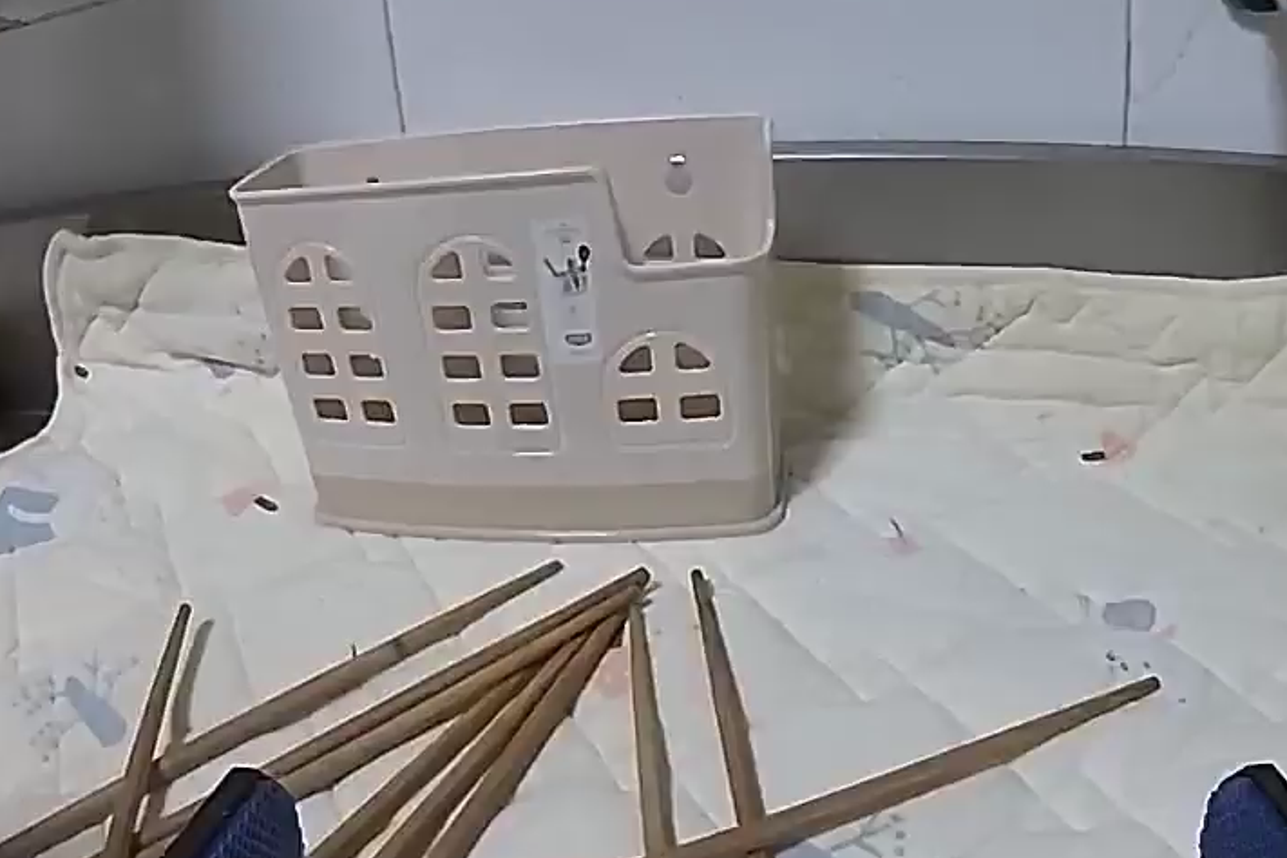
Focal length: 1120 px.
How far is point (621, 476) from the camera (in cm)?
40.6
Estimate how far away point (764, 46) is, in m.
0.458
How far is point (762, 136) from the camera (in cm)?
38.2
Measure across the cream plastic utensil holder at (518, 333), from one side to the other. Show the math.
Physical size ≈ 15.4 cm
Opposite edges: (500, 131), (514, 535)
Apparent size = √((514 − 500)² + (535 − 131)²) = 404 px
